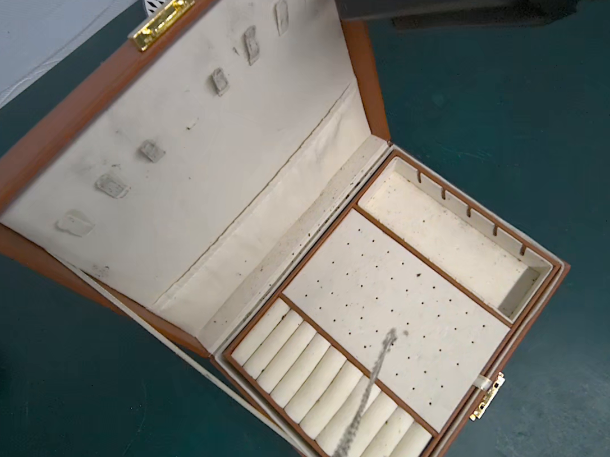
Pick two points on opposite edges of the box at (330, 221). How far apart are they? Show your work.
Actual span ≈ 28.7 cm
Opposite edges: (108, 59), (510, 353)
Span in pixels = √((510 - 108)² + (353 - 59)²) = 498 px
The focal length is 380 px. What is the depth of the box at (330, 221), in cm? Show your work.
Distance = focal length · actual span / span in pixels = 380 · 28.7 / 498 = 21.9 cm
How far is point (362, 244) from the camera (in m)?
0.301
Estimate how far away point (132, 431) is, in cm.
33.4
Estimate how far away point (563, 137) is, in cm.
37.9
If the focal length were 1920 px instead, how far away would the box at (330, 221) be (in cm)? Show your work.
Distance = focal length · actual span / span in pixels = 1920 · 28.7 / 498 = 110.7 cm
